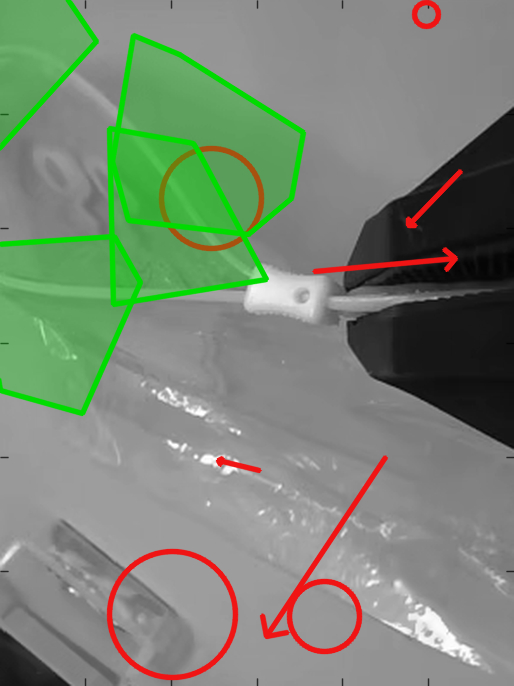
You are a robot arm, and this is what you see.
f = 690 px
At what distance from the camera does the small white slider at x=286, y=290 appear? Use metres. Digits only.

0.098

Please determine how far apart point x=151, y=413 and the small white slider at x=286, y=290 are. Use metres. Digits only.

0.173

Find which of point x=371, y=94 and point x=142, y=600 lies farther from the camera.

point x=142, y=600

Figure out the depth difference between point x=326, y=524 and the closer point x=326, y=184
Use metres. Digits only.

0.079

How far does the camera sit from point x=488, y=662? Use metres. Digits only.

0.226

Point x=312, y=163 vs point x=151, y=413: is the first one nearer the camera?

yes

